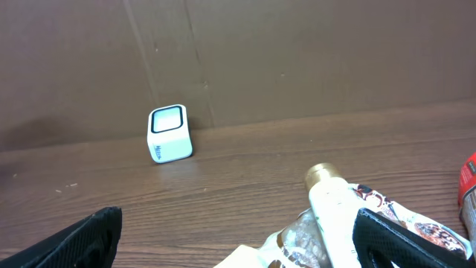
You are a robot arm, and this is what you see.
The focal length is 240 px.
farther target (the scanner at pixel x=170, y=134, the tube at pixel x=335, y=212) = The scanner.
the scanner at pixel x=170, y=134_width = 9.1 centimeters.
